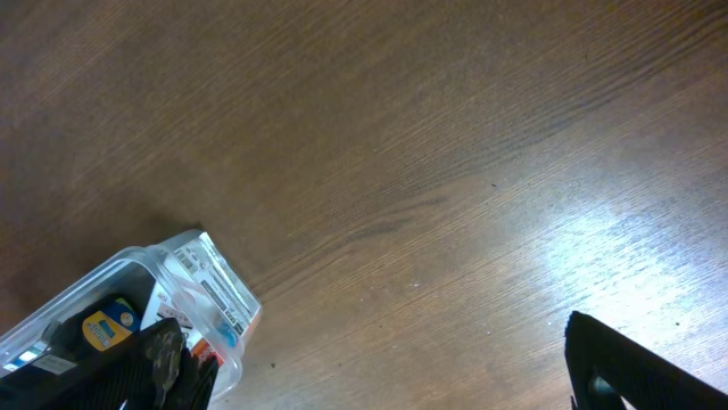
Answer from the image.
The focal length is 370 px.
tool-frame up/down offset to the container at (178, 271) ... 97 millimetres down
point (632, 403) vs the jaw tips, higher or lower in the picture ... lower
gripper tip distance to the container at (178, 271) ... 241 millimetres
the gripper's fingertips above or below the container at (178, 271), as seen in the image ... below
